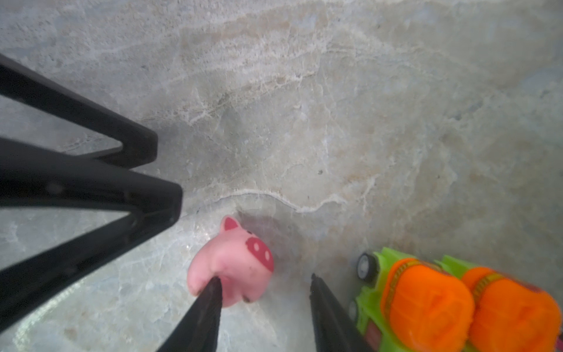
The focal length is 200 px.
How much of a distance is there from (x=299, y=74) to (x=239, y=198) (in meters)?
0.07

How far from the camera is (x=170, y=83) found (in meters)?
0.12

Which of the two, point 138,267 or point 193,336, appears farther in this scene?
point 138,267

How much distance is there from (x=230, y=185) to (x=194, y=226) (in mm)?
31

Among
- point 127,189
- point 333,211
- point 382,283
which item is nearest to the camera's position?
point 127,189

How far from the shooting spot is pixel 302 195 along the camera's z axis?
0.11 m

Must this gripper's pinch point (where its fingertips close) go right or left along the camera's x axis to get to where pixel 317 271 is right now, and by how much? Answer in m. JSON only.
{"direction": "right", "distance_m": 0.029}

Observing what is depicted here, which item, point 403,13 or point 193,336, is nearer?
point 193,336

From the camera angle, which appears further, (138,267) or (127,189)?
(138,267)

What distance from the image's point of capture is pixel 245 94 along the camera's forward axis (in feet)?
0.37

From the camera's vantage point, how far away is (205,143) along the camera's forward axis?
11.6 cm

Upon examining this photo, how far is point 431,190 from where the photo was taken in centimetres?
10.5

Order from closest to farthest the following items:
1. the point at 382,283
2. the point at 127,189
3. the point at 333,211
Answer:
the point at 127,189 → the point at 382,283 → the point at 333,211

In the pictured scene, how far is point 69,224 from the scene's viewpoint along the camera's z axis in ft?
0.40

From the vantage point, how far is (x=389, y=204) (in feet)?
0.35

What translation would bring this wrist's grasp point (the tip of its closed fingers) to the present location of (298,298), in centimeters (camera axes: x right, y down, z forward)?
(1.9, 1.4, 1.7)

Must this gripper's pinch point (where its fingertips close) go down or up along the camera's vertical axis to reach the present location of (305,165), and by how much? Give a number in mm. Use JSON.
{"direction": "up", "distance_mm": 56}

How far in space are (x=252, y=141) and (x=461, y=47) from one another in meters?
0.12

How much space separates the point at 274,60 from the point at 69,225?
0.16m

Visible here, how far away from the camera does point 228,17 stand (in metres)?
0.11

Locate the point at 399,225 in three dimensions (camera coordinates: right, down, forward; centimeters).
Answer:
(7.2, 2.5, 10.7)

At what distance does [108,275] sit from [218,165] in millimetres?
93

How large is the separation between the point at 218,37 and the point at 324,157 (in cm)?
8.9

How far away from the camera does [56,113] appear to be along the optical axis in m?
0.08

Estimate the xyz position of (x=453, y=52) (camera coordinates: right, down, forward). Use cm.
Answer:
(9.9, -6.0, 10.4)

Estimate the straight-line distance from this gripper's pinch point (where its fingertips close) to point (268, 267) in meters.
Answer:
0.02

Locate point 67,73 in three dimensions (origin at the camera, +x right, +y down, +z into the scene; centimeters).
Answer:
(-12.4, -6.0, 12.3)
